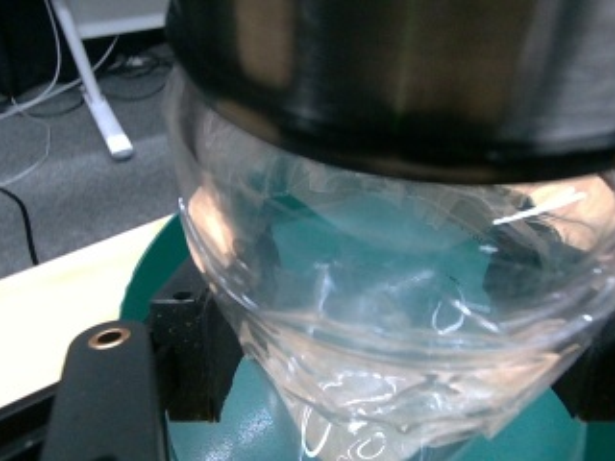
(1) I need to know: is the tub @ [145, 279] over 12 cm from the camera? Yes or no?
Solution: yes
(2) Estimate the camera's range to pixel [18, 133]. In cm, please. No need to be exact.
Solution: 152 cm
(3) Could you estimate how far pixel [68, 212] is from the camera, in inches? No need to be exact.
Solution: 50 in
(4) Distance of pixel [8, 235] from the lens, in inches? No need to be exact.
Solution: 48 in
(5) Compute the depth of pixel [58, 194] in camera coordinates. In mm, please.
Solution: 1322 mm
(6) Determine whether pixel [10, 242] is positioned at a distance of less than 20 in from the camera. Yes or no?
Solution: no
